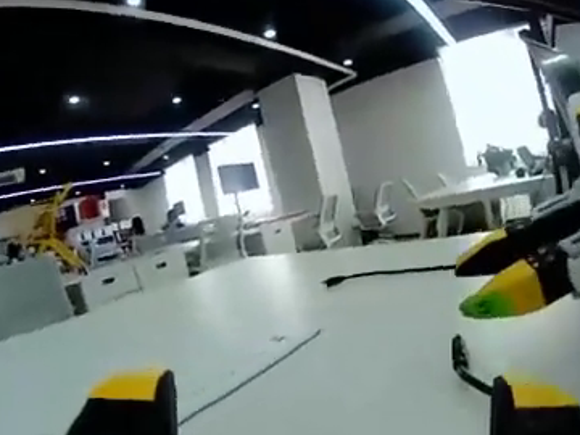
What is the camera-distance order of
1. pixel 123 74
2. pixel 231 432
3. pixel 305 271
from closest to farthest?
pixel 231 432 < pixel 305 271 < pixel 123 74

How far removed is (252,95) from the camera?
5.396 m

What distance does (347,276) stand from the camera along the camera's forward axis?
1.842 ft

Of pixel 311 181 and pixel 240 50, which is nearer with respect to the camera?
pixel 240 50

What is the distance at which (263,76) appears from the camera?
471.9cm

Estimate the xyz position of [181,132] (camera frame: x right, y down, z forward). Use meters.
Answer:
(-2.061, -1.563, 6.020)

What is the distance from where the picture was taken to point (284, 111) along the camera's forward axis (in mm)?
4524

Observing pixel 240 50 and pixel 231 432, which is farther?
pixel 240 50

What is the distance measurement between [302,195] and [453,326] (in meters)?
4.306

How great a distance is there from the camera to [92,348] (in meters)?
0.437

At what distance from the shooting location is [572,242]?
0.145 m

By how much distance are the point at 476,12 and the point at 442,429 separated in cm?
462.4

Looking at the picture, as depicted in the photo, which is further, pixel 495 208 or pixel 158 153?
pixel 158 153

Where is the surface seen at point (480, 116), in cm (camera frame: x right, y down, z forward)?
(259.7, -139.8, 400.0)

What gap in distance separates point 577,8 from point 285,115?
165.26 inches

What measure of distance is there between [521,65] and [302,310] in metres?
4.672

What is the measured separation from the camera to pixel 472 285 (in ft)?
1.228

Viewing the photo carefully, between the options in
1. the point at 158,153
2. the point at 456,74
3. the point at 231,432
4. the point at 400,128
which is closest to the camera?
the point at 231,432

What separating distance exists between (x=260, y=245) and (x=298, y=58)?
9.063 feet

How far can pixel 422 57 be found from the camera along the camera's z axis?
460.1 cm

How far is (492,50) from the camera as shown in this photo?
3612 mm

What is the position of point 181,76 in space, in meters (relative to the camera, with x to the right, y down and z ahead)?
(-1.469, -1.833, 4.053)

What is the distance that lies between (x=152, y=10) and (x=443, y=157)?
13.671ft
